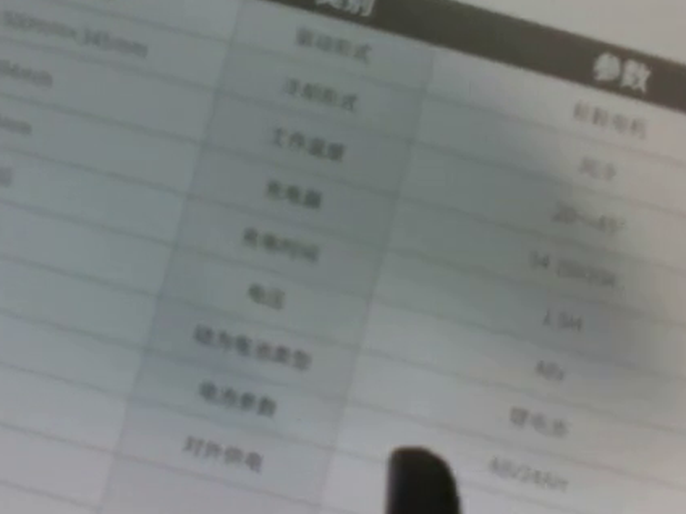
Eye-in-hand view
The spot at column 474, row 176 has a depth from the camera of 15 cm.
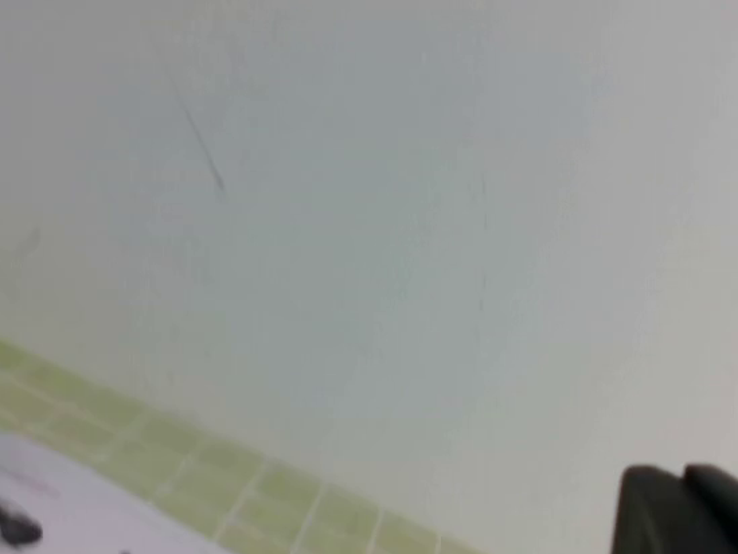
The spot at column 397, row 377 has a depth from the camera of 59 cm.
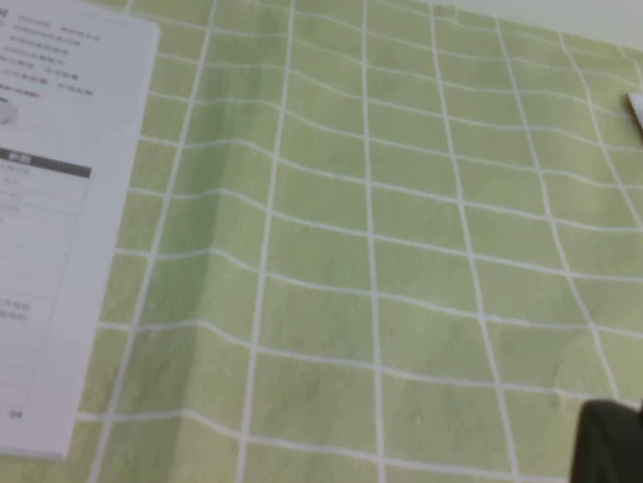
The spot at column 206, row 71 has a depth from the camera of 44 cm.
